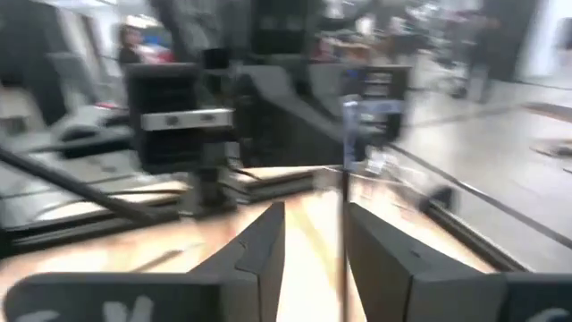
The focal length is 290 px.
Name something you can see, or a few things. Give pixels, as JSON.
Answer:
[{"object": "brush", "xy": [344, 161]}]

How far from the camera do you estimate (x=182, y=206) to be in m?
0.556

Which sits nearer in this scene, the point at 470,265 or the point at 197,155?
the point at 197,155

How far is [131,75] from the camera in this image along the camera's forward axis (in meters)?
0.160

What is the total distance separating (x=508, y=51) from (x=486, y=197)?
3.858 meters

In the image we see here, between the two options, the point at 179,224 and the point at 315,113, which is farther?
the point at 179,224

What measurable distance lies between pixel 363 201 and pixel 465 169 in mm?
2321

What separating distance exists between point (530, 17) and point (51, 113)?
656.6 centimetres

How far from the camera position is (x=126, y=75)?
0.525 feet

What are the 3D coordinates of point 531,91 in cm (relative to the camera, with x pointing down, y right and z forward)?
(-105.7, 367.3, 431.0)

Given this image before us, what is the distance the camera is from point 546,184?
82.88 inches

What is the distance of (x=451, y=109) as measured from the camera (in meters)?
3.987

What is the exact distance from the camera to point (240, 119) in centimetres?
16.2

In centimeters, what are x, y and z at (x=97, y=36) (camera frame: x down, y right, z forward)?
(-159.3, -239.3, 363.5)

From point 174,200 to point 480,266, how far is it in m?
0.537

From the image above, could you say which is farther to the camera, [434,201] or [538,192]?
[538,192]

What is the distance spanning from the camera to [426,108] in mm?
4088

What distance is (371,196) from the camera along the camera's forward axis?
1.720 ft
